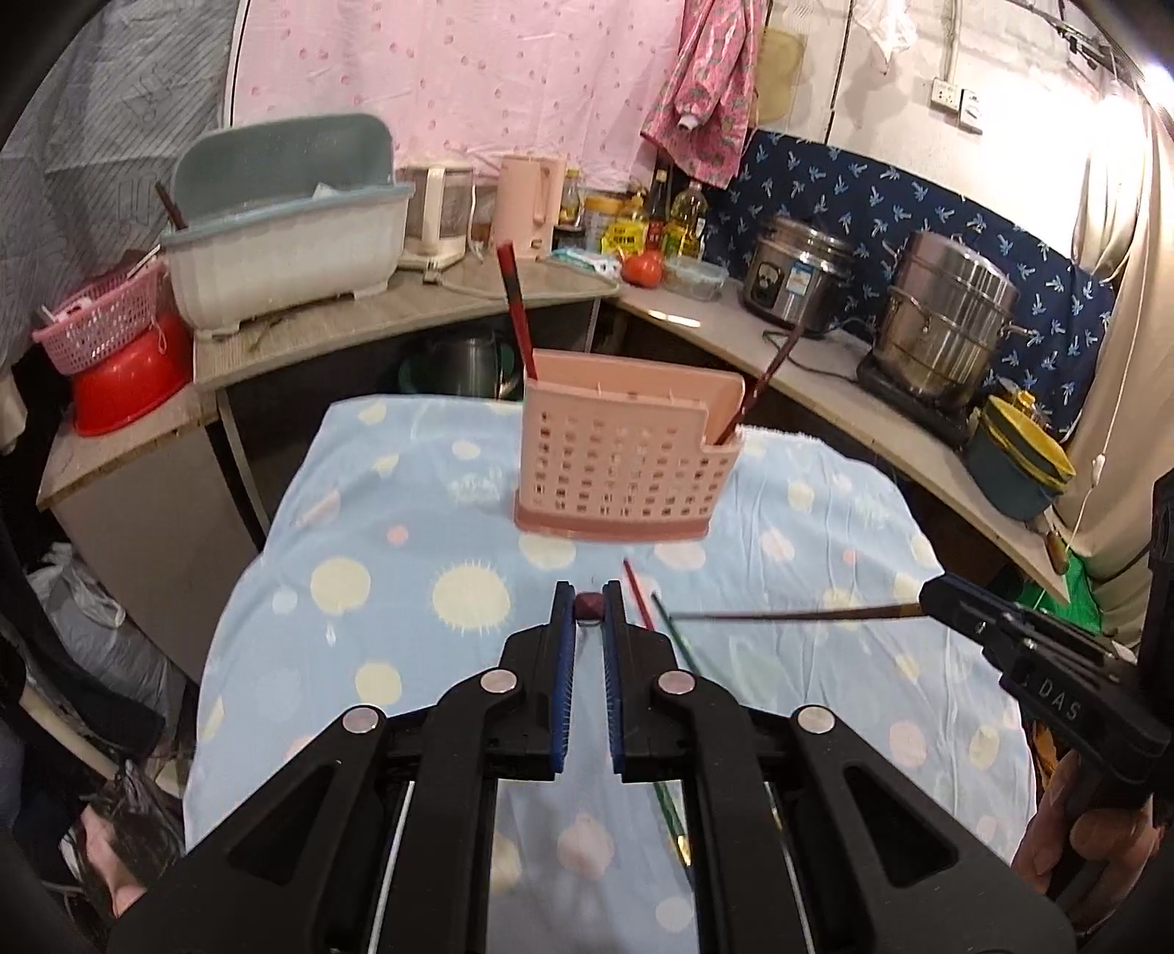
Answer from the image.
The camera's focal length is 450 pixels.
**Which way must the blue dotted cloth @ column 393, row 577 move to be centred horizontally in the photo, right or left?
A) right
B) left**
A)

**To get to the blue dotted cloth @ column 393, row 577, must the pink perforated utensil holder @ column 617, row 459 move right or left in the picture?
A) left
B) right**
A)

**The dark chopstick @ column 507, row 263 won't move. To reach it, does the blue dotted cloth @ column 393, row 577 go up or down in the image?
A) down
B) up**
B)

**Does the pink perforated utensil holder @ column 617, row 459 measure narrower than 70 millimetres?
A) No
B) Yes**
A)

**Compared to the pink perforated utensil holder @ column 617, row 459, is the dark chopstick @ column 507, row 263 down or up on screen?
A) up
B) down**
A)

